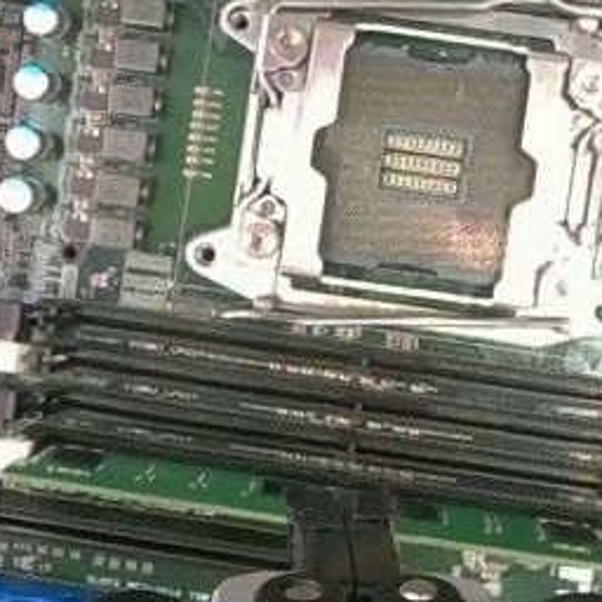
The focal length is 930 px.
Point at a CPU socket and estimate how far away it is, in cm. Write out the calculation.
Position in the image: (429, 139)
Edge pixels: (410, 322), (438, 4)
Apparent size = sqrt((438 - 410)**2 + (322 - 4)**2) = 319 px
Real size ~ 7.4 cm
Distance = focal length * real size / apparent size = 930 * 7.4 / 319 = 21.6 cm
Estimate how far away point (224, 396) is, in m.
0.219
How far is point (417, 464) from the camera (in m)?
0.217
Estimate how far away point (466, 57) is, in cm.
21.5
